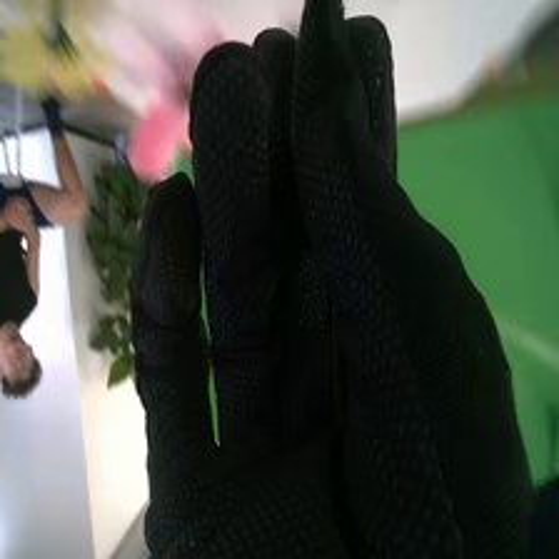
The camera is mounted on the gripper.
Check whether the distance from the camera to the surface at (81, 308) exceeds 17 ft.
No

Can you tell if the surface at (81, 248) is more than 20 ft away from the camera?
No

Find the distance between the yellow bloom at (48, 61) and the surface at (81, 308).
The straight-line distance between the yellow bloom at (48, 61) and the surface at (81, 308) is 9.9 ft.

